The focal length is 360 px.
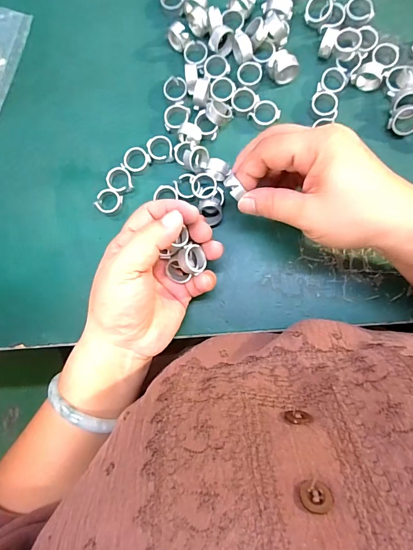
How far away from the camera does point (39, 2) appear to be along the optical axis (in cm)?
34.4

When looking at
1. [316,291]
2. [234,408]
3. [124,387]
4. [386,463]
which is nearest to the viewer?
[386,463]

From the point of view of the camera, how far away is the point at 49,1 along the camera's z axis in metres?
0.345

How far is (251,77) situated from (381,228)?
0.185 meters

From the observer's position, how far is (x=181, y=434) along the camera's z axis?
0.540 feet

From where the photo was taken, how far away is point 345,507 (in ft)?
0.447

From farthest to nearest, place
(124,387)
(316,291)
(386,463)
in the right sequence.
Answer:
(316,291), (124,387), (386,463)

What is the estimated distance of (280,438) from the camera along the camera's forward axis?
6.19 inches

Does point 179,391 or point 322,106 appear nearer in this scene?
point 179,391

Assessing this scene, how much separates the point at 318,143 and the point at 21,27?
30.1 cm

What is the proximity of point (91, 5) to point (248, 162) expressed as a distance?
239mm

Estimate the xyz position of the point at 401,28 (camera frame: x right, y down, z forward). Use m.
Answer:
(0.161, -0.202, 0.322)

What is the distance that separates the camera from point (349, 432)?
0.524ft

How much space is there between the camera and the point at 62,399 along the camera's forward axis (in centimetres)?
23.8

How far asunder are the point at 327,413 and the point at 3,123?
35.5 centimetres

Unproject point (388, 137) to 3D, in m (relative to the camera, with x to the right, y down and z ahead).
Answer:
(0.148, -0.111, 0.310)

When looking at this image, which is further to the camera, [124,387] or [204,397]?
[124,387]

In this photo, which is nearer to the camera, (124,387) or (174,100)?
(124,387)

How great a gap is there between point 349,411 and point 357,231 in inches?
4.33

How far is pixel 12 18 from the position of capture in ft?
1.093

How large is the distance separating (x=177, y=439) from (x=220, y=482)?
1.14 inches

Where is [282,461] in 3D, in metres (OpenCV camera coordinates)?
(0.033, 0.081, 0.149)

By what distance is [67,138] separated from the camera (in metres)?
0.325
